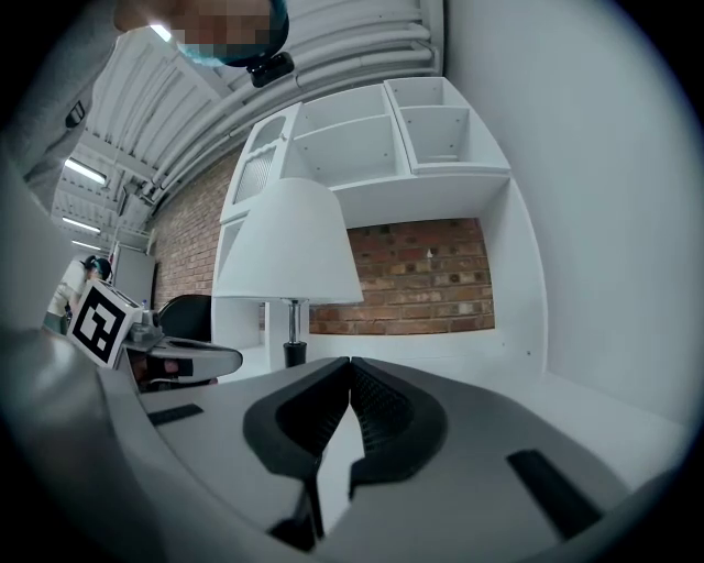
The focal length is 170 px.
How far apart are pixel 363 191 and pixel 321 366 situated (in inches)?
17.95

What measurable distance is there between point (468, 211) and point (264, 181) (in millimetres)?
736

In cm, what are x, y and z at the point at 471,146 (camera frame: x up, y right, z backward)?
(47.4, 42.5, -42.4)

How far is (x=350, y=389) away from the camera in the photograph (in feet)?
0.331

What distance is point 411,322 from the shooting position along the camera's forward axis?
601mm

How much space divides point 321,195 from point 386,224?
1.718 ft

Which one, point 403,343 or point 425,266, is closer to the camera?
point 403,343

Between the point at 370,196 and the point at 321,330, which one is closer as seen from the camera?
the point at 370,196

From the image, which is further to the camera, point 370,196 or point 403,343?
point 403,343

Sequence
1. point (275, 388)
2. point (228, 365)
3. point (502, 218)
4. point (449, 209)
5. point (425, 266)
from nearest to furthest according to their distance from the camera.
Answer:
point (275, 388) < point (228, 365) < point (502, 218) < point (449, 209) < point (425, 266)

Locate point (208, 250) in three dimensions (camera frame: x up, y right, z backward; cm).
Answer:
(21.9, -109.3, -102.0)

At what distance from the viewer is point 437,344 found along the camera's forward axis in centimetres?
50.7

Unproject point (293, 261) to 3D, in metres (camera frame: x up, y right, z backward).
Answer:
(0.018, -0.059, -0.160)

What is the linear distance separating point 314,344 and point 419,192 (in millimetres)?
637

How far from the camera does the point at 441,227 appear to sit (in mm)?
623

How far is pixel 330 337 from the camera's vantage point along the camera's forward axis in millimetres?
605

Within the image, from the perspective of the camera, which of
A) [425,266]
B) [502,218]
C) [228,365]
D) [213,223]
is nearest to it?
[228,365]

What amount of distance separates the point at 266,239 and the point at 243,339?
2.074 feet

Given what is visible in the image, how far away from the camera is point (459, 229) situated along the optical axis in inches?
23.69

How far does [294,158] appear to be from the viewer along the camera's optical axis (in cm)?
54.6

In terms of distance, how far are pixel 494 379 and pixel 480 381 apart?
2.19 inches

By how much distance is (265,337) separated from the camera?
407 mm

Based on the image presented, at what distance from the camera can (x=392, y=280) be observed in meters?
0.646
